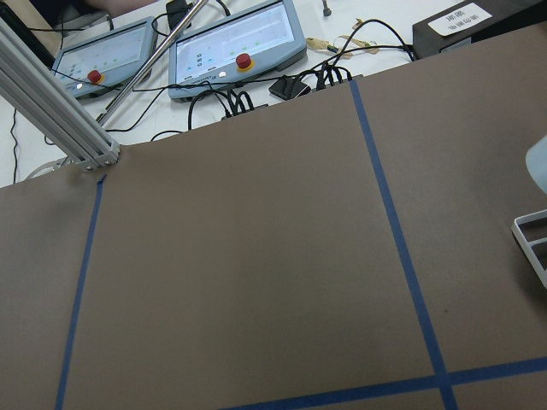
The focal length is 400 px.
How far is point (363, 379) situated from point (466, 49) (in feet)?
1.442

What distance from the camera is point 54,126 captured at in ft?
1.778

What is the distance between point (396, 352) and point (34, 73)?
20.06 inches

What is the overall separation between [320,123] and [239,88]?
0.313 metres

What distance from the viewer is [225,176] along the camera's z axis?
53.6 cm

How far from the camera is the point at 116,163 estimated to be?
61.3 centimetres

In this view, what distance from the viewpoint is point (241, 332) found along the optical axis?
1.348ft

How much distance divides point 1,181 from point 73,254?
485 millimetres

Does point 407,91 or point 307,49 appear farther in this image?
point 307,49

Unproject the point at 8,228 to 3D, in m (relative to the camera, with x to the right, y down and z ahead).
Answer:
(-0.416, 0.039, 0.615)

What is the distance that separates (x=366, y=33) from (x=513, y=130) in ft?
1.378

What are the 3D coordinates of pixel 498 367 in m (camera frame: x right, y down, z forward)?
(0.186, 0.136, 0.327)

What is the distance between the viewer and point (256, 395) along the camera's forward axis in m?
0.373

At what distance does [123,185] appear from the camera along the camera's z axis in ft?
1.925

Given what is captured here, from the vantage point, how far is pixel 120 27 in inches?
40.45

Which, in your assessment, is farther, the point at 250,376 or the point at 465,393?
the point at 250,376

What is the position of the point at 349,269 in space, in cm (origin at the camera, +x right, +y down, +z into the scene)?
(7.8, 6.9, 41.2)

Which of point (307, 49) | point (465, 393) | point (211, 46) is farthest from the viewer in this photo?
point (211, 46)

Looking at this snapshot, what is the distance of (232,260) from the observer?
1.513 feet

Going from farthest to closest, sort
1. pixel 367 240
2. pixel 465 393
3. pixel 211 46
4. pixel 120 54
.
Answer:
pixel 120 54 > pixel 211 46 > pixel 367 240 > pixel 465 393

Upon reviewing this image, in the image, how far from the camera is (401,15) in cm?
76.6

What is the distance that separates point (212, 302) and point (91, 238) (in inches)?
8.81

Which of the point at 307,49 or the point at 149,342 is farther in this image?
the point at 307,49
